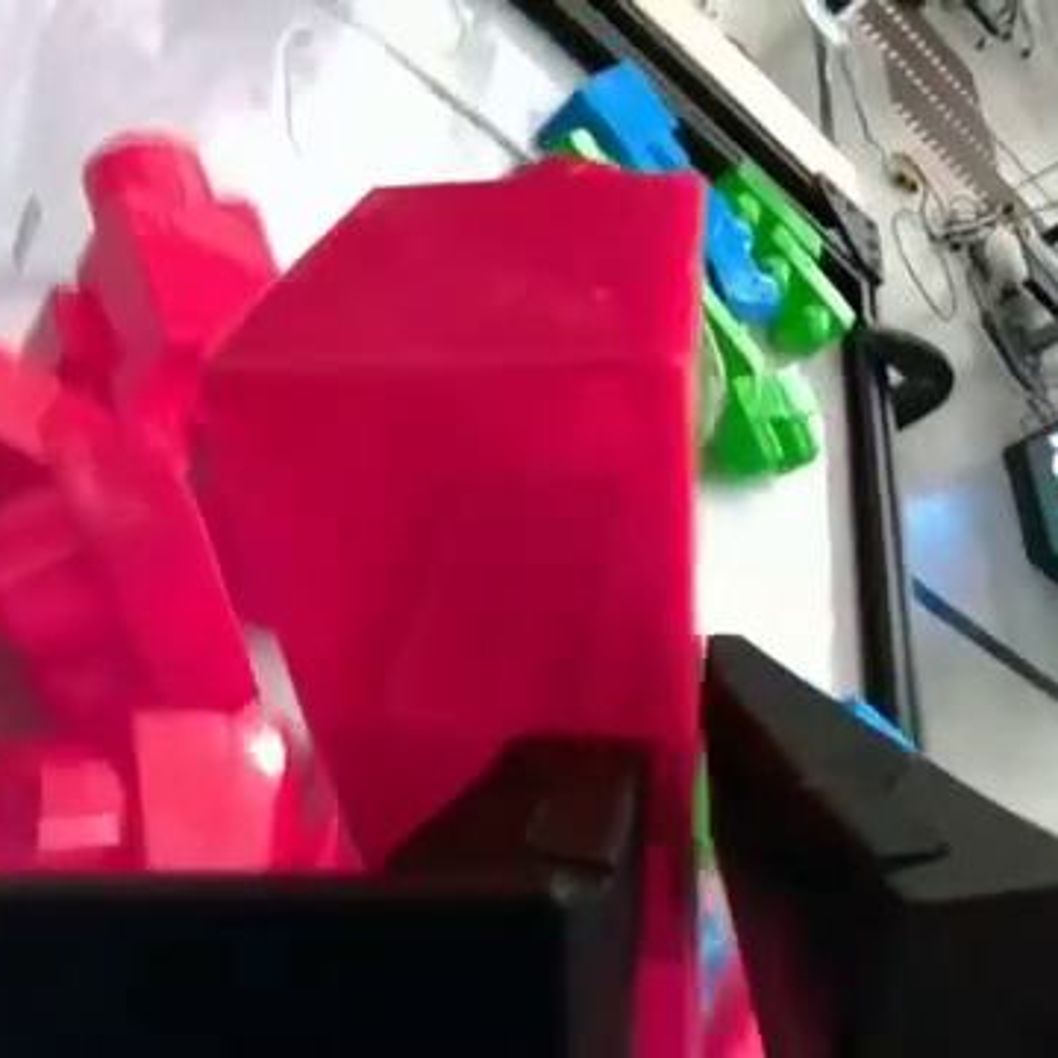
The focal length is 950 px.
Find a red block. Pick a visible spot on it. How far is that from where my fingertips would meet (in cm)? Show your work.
Where the fingertips would meet: at (664, 689), depth: about 10.9 cm
Red block: at (445, 430), depth: about 6.8 cm
Forward = object depth - fingertip depth = 6.8 - 10.9 = -4.1 cm
Right of the fingertips: about -2.0 cm
Down from the fingertips: about -2.5 cm
Total distance = sqrt(forward^2 + right^2 + down^2) = sqrt((-4.1)^2 + (-2.0)^2 + (-2.5)^2) = 5.2 cm
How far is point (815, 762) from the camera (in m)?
0.073
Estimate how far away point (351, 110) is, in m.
0.370
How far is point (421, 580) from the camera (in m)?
0.073
